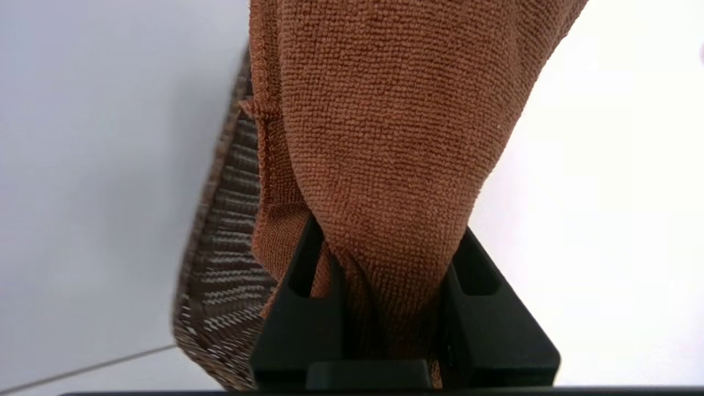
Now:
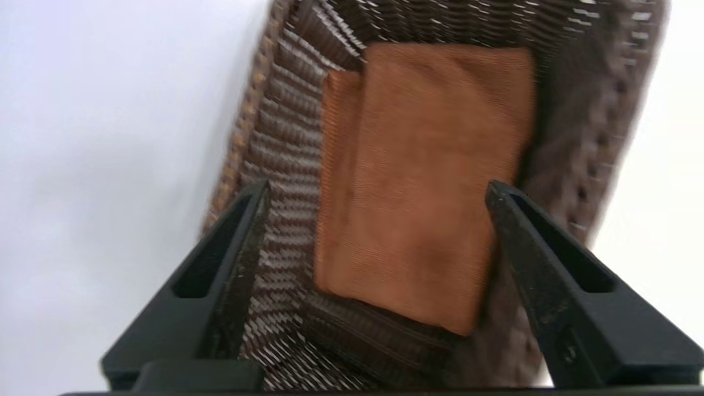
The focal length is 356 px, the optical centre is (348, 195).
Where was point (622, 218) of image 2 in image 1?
[507, 203]
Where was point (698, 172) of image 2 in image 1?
[554, 168]
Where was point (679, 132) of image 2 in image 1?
[542, 139]
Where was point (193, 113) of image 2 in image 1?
[196, 129]
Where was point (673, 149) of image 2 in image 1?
[539, 151]
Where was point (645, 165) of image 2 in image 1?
[521, 163]
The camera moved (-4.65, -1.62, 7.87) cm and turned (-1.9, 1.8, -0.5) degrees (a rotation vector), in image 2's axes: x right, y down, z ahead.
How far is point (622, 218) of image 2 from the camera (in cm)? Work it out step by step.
In image 1: (507, 203)
Lens distortion: small
With the camera's turn undone = (507, 203) rotated by (1.9, -1.8, 0.5) degrees = (494, 192)
Parallax in x = 494 - 622 = -128 px
Pixels from centre = 494 - 348 = 146 px
Depth = (focal length · move right - pixels from centre · move ahead) / parallax = (356 · (-4.65) - 146 · 7.87) / (-128) = (-1655.4 - 1149.02) / (-128) = -2804.42 / (-128) = 21.9 cm
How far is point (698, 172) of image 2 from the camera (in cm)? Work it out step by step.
In image 1: (554, 168)
Lens distortion: small
With the camera's turn undone = (554, 168) rotated by (1.9, -1.8, 0.5) degrees = (540, 158)
Parallax in x = 540 - 698 = -158 px
Pixels from centre = 540 - 348 = 192 px
Depth = (focal length · move right - pixels from centre · move ahead) / parallax = (356 · (-4.65) - 192 · 7.87) / (-158) = (-1655.4 - 1511.04) / (-158) = -3166.44 / (-158) = 20.0 cm
